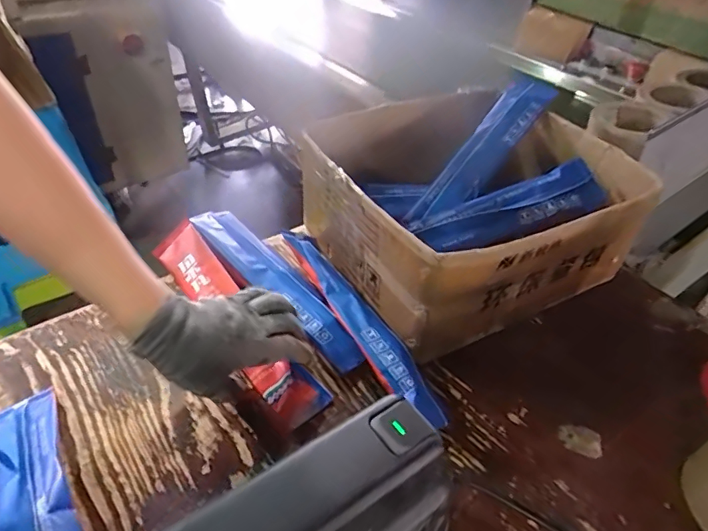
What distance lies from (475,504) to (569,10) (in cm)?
107.9

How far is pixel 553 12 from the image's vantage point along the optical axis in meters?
1.096

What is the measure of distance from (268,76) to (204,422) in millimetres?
1259

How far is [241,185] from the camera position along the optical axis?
1966 mm

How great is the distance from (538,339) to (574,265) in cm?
9.2

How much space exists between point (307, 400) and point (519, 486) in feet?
0.629

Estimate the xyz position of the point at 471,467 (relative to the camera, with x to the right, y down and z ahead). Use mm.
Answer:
(100, 172, 420)

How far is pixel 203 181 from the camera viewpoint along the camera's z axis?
1972mm

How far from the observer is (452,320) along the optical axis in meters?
0.466

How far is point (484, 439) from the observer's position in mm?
441

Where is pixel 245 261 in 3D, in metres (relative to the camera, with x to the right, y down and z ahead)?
(-0.122, -0.005, 0.559)

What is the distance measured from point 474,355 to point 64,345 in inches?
16.20

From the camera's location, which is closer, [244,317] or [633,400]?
[244,317]

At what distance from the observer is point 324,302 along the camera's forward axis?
1.713ft

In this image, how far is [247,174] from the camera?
77.89 inches

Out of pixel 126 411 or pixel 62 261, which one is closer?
pixel 62 261

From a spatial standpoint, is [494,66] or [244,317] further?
[494,66]

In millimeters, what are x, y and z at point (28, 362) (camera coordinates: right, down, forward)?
(-309, 92, 468)

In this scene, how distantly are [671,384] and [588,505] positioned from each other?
19.9cm

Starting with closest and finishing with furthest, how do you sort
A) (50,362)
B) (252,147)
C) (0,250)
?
(50,362) < (0,250) < (252,147)

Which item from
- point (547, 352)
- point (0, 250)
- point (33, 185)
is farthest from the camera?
point (0, 250)

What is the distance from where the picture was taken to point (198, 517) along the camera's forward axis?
0.252 metres

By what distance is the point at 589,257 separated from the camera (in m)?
0.526
